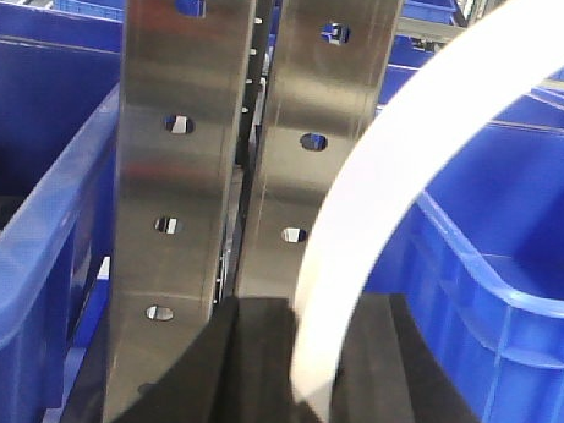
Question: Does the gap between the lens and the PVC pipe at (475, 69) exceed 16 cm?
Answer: no

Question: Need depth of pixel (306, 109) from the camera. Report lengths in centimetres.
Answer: That's 23.9 cm.

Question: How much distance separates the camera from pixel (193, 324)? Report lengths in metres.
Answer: Its depth is about 0.293 m.

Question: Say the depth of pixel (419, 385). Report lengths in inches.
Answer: Depth: 3.3 in.

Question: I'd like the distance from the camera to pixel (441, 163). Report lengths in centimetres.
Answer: Approximately 9.2 cm.

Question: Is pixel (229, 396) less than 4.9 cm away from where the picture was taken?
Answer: no

